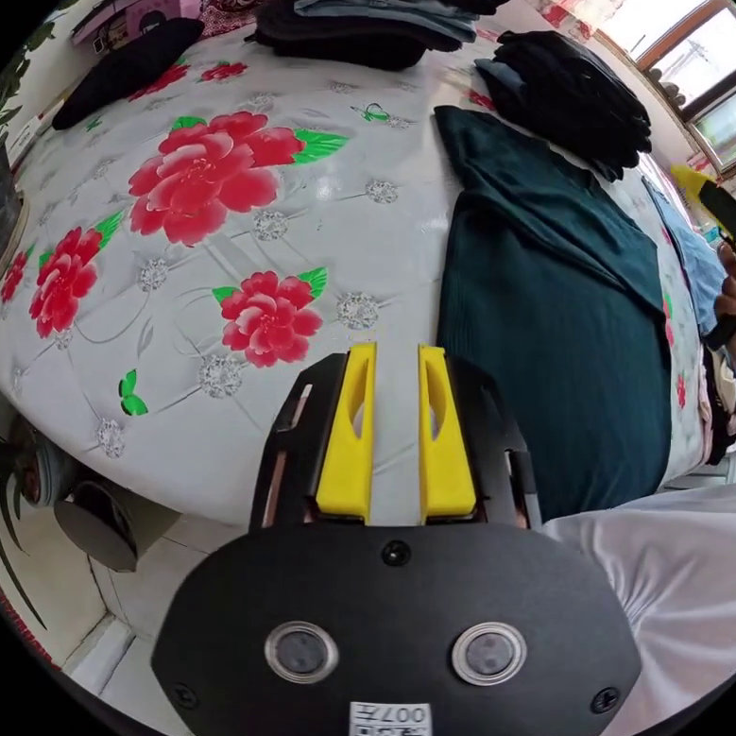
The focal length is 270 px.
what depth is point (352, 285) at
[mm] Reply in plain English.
Estimated at 243 millimeters.
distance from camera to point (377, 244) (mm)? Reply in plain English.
Point (377, 244) sits about 254 millimeters away.
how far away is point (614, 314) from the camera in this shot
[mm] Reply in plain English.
Roughly 311 millimeters from the viewpoint.
